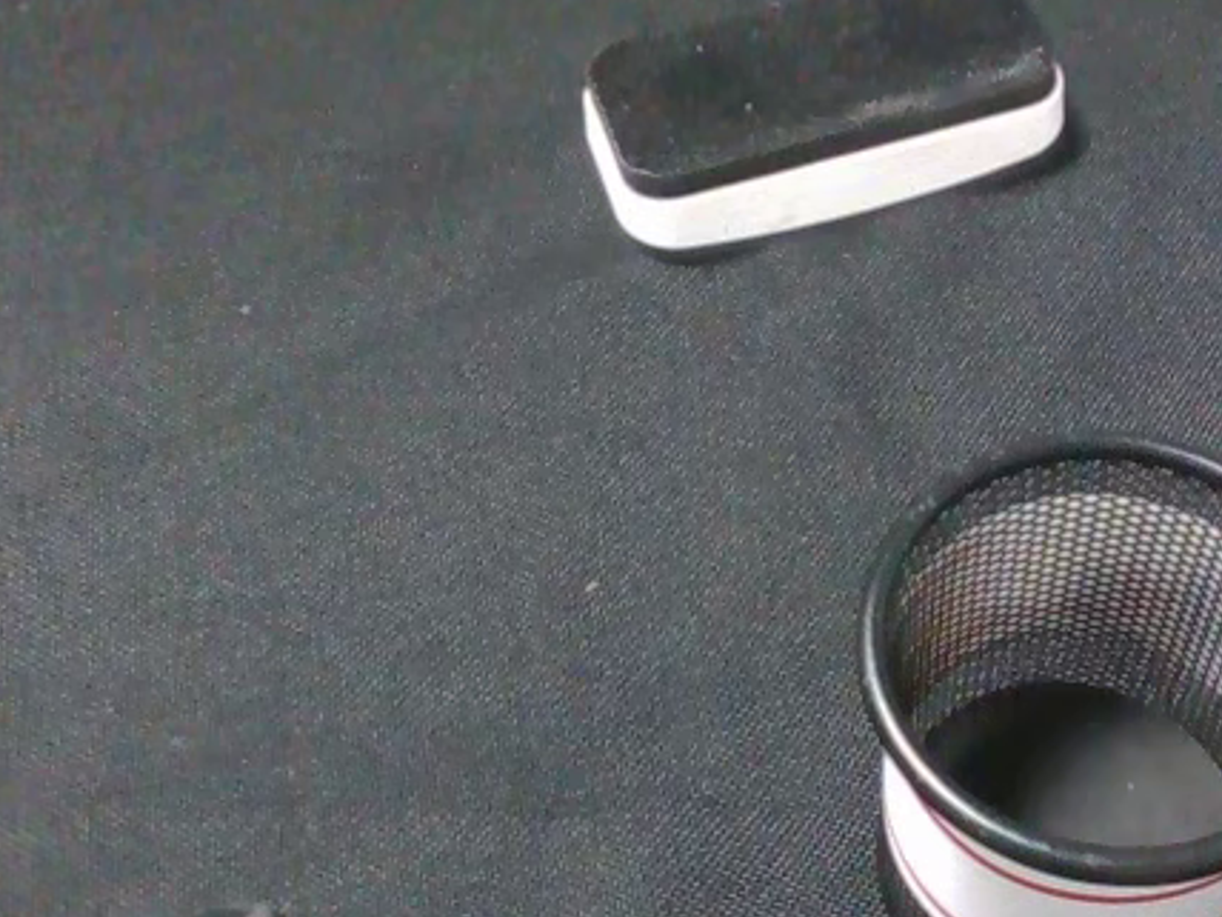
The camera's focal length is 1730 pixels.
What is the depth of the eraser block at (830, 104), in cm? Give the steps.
Actual size ~ 12.5 cm
Edge pixels: (596, 161), (1048, 53)
Size in pixels = sqrt((1048 - 596)**2 + (161 - 53)**2) = 465 px
Distance from the camera = focal length * actual size / size in pixels = 1730 * 12.5 / 465 = 46.5 cm
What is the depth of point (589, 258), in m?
0.470
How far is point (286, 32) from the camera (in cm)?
52.5
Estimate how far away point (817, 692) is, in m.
0.395
